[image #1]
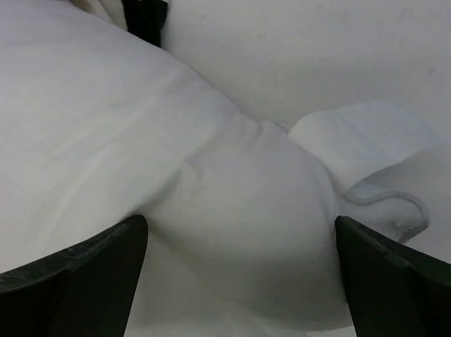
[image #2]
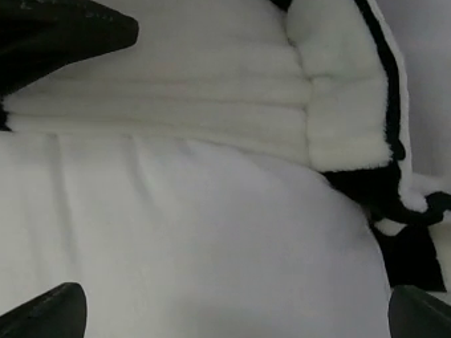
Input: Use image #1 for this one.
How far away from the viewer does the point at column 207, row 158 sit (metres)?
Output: 0.160m
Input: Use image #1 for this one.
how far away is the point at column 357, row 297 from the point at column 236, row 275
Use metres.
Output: 0.057m
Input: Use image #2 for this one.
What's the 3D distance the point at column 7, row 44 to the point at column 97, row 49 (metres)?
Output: 0.037m
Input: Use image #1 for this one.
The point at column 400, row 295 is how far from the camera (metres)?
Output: 0.082m
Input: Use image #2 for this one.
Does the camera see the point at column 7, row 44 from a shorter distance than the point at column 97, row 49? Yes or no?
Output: yes
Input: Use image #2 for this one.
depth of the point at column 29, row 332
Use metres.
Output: 0.109m
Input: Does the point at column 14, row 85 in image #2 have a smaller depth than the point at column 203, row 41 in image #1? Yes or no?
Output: yes
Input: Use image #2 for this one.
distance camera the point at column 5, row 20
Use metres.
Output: 0.166m
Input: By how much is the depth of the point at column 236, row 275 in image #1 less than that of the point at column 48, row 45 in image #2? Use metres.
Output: 0.030m
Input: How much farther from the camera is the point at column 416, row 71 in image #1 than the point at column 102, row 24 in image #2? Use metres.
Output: 0.135m
